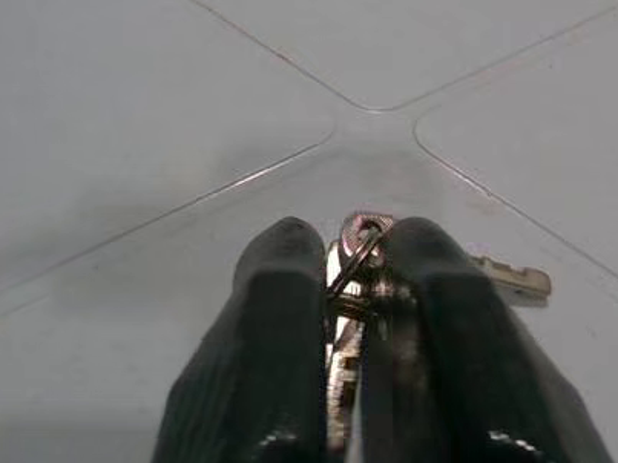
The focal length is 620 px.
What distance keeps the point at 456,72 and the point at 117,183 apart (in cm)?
8.9

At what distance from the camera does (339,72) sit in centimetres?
15.7

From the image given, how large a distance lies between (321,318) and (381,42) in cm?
11.2

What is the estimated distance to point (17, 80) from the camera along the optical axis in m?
0.15

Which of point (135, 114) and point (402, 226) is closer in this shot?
point (402, 226)

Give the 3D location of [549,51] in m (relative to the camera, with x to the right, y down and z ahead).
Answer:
(0.065, -0.049, 0.167)

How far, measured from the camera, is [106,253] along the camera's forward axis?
0.12 meters

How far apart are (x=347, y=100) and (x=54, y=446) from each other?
9.8cm

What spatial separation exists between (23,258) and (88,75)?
0.188 feet

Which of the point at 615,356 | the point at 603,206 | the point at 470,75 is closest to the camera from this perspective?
the point at 615,356

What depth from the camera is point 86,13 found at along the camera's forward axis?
0.563ft

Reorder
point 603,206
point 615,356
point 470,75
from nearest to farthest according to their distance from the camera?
point 615,356
point 603,206
point 470,75

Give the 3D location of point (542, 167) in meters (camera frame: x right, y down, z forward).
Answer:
(0.051, -0.014, 0.137)

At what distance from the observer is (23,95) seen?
0.479 feet

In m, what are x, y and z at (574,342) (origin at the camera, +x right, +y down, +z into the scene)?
(0.045, 0.019, 0.108)

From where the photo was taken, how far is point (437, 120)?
5.76 inches

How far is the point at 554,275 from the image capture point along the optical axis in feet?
0.38

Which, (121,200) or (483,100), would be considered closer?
(121,200)

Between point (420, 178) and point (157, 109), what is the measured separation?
6.3 centimetres

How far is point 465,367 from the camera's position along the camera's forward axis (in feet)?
0.22

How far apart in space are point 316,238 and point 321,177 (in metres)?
0.03

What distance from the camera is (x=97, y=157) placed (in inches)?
5.25
